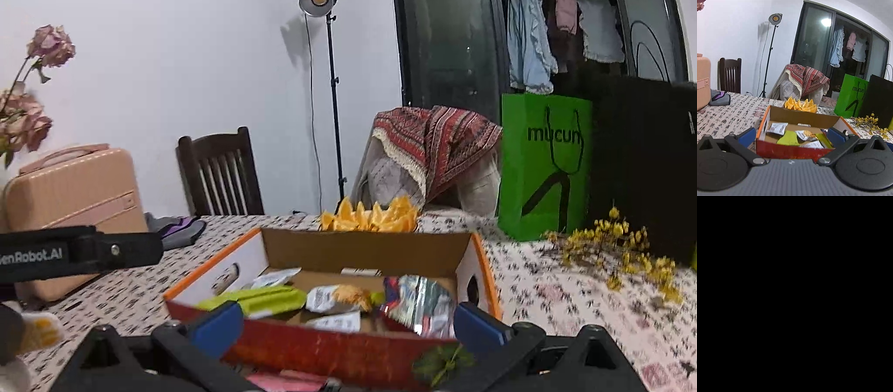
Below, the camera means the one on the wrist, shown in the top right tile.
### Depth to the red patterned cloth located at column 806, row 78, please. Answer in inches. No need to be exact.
47 inches

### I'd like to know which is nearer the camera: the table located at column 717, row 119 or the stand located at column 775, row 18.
The table

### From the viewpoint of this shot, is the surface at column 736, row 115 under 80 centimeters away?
Yes

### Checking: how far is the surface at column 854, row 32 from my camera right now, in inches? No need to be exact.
90 inches

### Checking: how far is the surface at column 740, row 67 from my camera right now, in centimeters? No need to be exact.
105 centimeters

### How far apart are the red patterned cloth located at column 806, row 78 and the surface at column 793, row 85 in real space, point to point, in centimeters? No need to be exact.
16 centimeters

